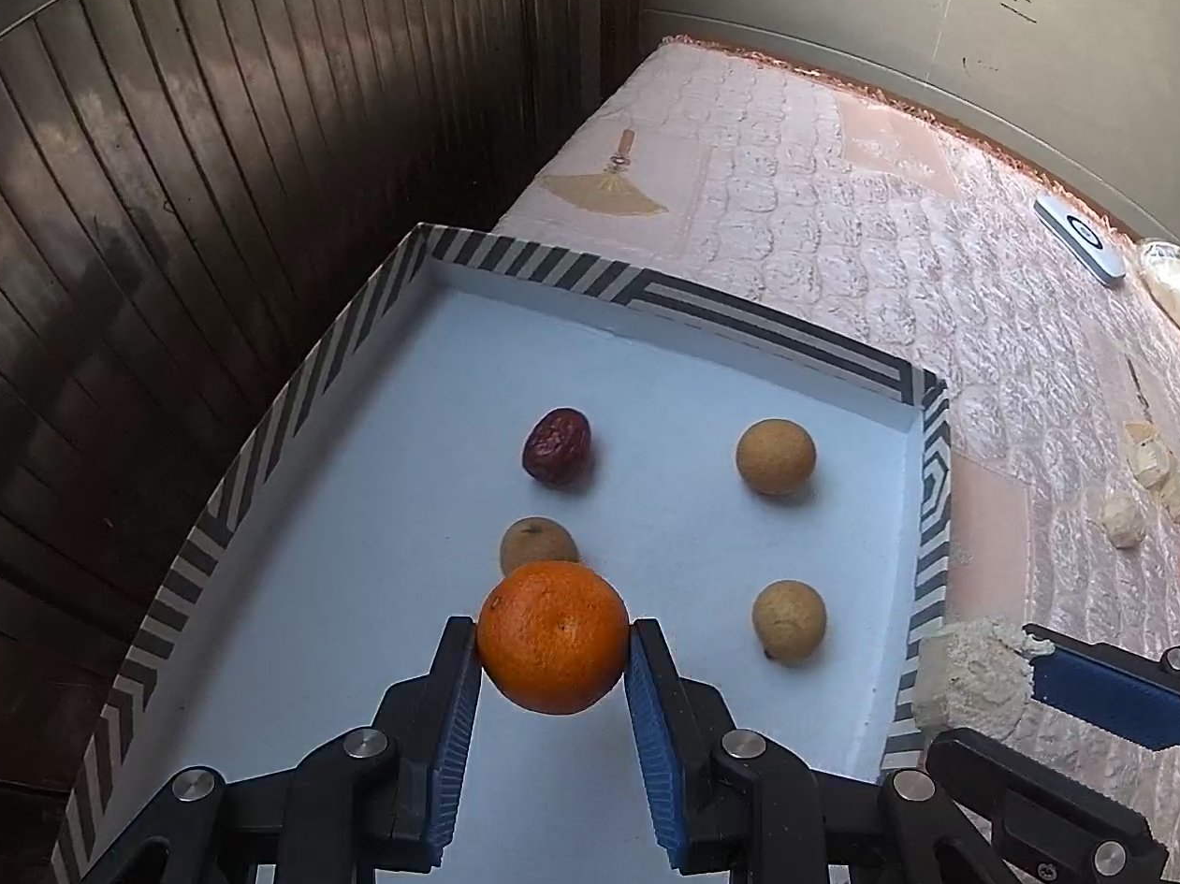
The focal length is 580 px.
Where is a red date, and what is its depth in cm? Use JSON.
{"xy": [559, 444], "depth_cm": 19.0}
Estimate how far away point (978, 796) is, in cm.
8.0
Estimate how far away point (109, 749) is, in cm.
13.2
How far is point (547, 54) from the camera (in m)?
0.470
